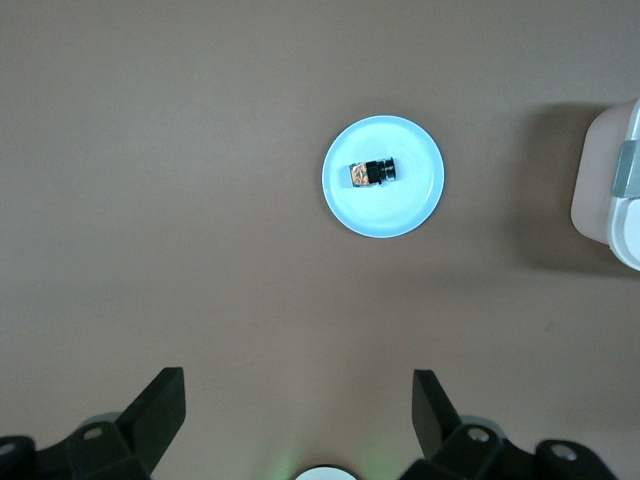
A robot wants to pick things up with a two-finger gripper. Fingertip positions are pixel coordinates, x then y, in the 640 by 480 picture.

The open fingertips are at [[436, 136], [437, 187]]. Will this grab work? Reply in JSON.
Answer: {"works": false, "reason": "finger_hits_object"}

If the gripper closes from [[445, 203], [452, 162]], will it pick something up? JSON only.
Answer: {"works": false, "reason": "misses"}

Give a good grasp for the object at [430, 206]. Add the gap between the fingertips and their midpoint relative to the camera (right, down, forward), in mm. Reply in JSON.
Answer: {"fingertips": [[379, 191], [387, 150]], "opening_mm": 64, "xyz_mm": [94, -114, 602]}

